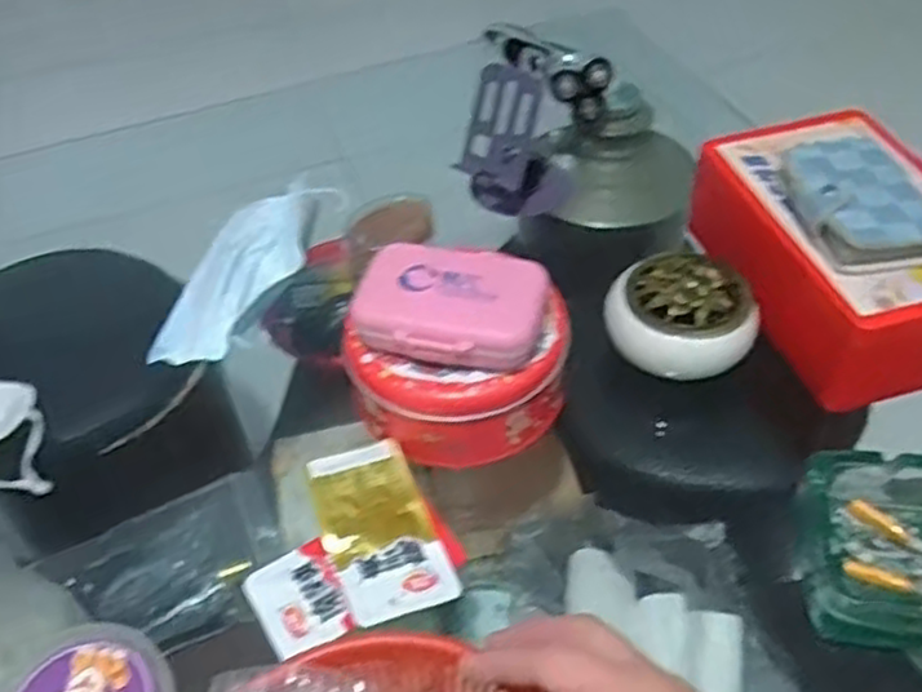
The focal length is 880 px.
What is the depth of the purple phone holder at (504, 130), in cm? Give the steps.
Edges: (509, 64), (509, 216)
True span ≈ 11.8 cm
Span in the image = 216 - 64 = 152 px
Distance = focal length × true span / span in the image = 880 × 11.8 / 152 = 68.3 cm
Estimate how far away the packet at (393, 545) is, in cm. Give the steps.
Edges: (343, 452), (412, 612)
True span ≈ 9.7 cm
Span in the image = √((412 - 343)² + (612 - 452)²) = 174 px
Distance = focal length × true span / span in the image = 880 × 9.7 / 174 = 49.1 cm
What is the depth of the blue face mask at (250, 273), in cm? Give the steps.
Edges: (313, 188), (161, 362)
True span ≈ 17.2 cm
Span in the image = √((313 - 161)² + (362 - 188)²) = 231 px
Distance = focal length × true span / span in the image = 880 × 17.2 / 231 = 65.5 cm
